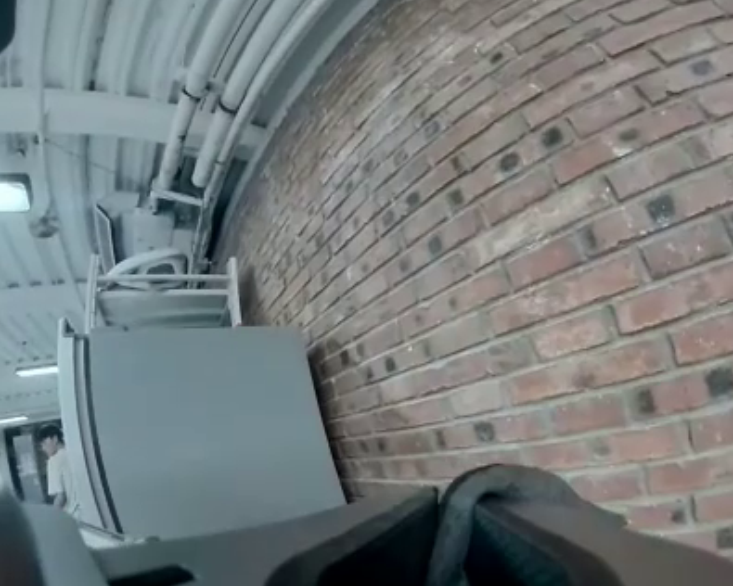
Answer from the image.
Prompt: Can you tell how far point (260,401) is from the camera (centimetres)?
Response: Approximately 62.4 centimetres.

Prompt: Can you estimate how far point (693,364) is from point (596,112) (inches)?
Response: Approximately 15.3 inches.

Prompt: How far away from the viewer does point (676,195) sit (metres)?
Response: Approximately 0.219 metres.

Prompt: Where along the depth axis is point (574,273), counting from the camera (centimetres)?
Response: Approximately 32.1 centimetres.

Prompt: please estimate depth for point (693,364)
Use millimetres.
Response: Approximately 182 millimetres.

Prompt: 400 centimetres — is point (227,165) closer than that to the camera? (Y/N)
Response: Y.

